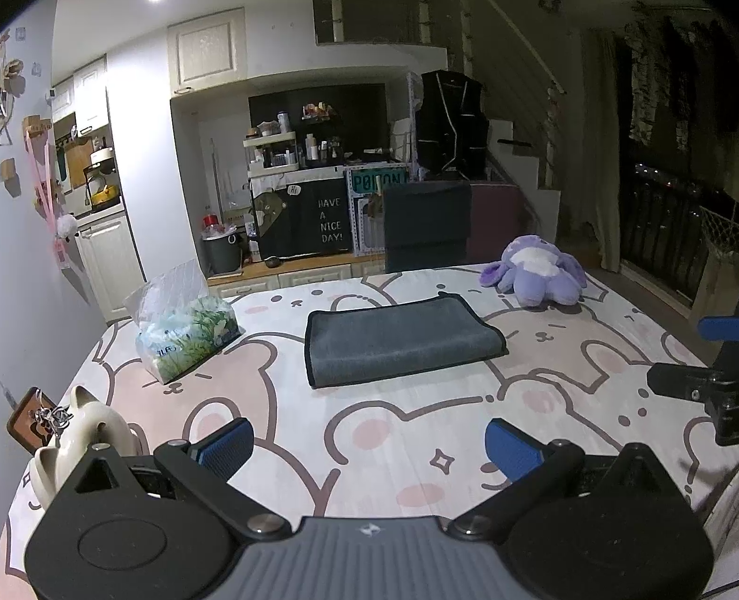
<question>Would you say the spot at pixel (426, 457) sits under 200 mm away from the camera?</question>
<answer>No</answer>
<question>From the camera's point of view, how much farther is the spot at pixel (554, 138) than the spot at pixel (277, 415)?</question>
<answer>Roughly 1716 mm</answer>
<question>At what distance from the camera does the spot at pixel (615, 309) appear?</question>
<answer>Roughly 625 mm</answer>
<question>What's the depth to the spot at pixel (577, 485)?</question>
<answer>Roughly 79 mm</answer>
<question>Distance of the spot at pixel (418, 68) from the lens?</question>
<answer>Roughly 1794 mm</answer>
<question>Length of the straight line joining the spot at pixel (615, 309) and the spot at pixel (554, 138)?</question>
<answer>Roughly 2130 mm</answer>
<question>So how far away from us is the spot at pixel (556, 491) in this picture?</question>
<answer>Roughly 69 mm</answer>
